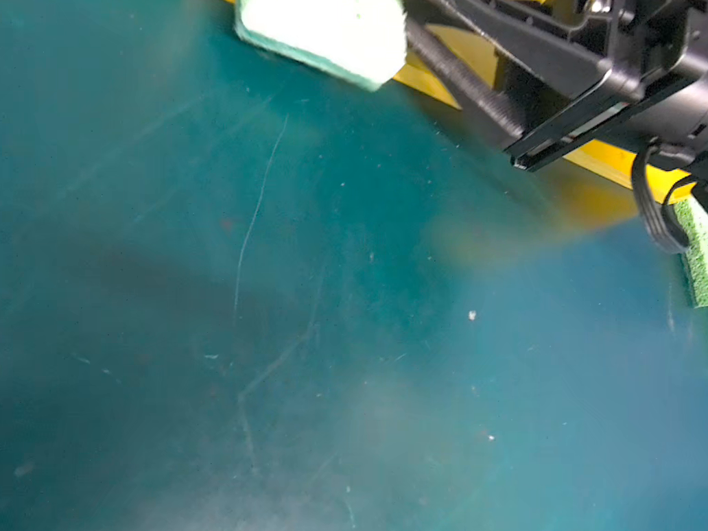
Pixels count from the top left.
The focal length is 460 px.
Between the surface at (143, 368) and the surface at (309, 206), the nearer to the camera turns out to be the surface at (143, 368).
In the real scene, the surface at (537, 22) and the surface at (143, 368) are separated by 17.2cm, point to point.
Looking through the camera, the surface at (79, 173) is about 14.3cm away.
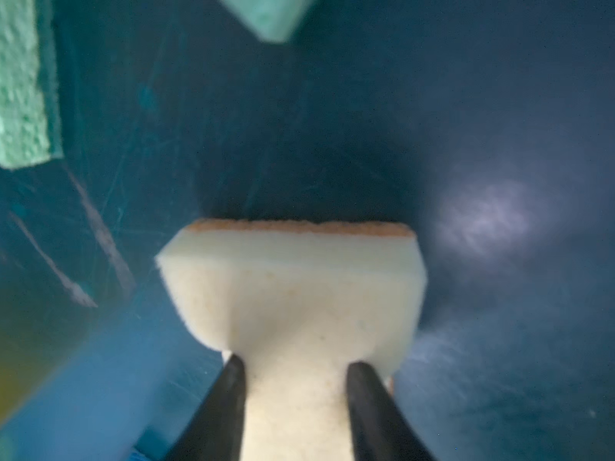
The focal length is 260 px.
In the real scene, the surface at (384, 88) and the surface at (95, 380) are separated by 22.7cm, point to point.
Looking through the camera, the surface at (97, 112) is about 8.0cm away.
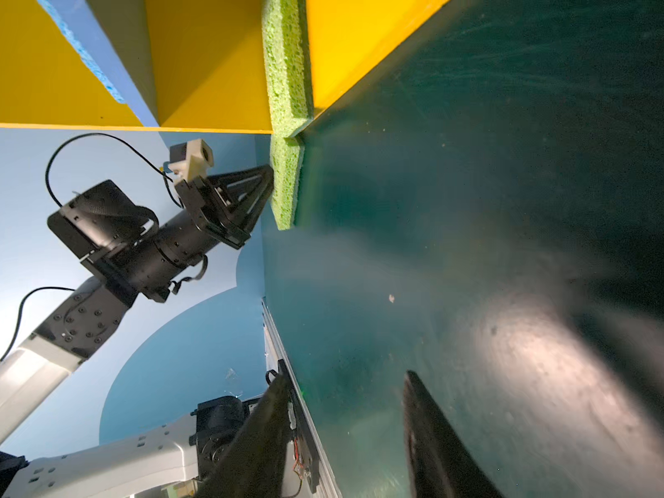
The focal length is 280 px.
In the real scene, the surface at (156, 79) and the surface at (298, 74) are separated by 13.2cm, point to point.
Looking through the camera, the surface at (363, 182) is about 19.3cm away.
